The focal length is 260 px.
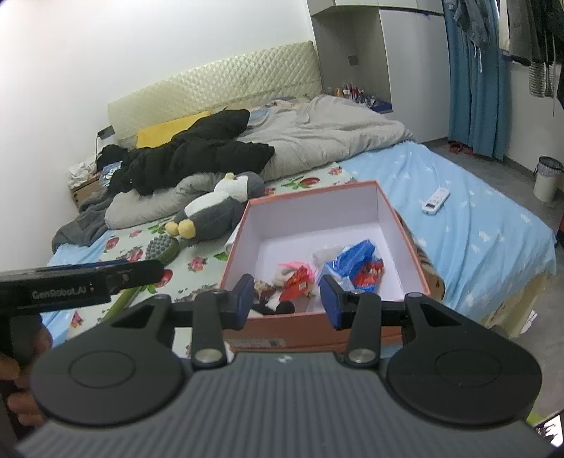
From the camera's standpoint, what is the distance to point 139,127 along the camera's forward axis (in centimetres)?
183.3

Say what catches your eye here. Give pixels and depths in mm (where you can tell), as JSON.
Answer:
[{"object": "bed", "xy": [475, 218], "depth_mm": 539}, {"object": "red packet", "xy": [298, 278], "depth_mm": 474}, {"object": "box", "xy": [384, 215]}, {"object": "blue bag", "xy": [352, 259], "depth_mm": 438}, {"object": "remote", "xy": [436, 200], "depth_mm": 632}]

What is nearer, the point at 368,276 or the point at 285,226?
the point at 368,276

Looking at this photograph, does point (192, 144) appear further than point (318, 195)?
Yes

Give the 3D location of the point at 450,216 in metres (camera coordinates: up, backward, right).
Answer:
(0.000, -0.568, 0.415)

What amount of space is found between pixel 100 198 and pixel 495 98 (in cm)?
284.0

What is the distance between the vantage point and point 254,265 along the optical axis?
0.58 metres

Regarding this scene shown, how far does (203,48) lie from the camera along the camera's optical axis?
1739 mm

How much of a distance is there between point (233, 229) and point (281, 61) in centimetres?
175.6

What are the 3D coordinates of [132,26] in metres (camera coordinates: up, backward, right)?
(1.583, -1.452, -1.287)

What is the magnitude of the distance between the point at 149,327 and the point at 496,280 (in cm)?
59.7

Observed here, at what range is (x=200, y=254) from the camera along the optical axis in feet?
2.21

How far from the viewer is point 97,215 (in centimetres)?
97.8

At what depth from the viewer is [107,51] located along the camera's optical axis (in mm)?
1485

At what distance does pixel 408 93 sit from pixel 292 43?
1044 millimetres

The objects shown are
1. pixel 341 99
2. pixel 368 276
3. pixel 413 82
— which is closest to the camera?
pixel 368 276

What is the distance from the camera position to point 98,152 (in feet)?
5.85

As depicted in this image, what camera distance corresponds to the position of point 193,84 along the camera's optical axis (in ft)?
5.97
